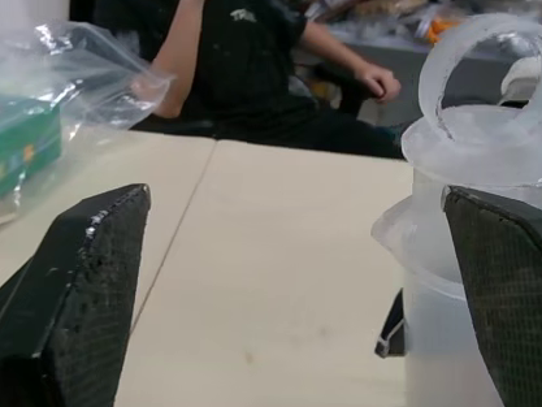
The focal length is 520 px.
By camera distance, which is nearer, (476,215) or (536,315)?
(536,315)

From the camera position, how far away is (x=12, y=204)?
0.47 metres

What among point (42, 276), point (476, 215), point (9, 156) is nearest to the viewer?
point (42, 276)

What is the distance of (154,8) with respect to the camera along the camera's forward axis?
951 millimetres

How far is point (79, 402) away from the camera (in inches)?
2.56

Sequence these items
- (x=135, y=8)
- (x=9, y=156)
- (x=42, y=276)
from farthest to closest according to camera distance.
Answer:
(x=135, y=8) > (x=9, y=156) > (x=42, y=276)

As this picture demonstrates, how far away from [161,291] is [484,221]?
0.35 meters

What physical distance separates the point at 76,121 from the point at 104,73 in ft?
0.23

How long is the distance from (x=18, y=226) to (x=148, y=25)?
0.61 m

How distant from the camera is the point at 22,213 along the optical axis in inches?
18.68

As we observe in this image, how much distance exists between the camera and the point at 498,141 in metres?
0.16

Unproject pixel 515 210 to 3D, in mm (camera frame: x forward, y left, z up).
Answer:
(85, -40, -1)

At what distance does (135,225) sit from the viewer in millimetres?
93

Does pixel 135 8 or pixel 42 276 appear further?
pixel 135 8

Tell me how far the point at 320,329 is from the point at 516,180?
267 mm

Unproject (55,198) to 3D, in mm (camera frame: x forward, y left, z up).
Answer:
(504, 217, 5)

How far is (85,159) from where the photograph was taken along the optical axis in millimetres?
577

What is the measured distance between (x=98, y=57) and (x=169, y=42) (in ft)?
1.18

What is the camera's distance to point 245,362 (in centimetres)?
35.9

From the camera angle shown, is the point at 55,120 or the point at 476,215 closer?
the point at 476,215

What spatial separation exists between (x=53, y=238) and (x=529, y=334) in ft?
0.23

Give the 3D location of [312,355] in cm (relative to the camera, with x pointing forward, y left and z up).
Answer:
(37.1, -2.9, -10.7)

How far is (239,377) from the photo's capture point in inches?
13.65
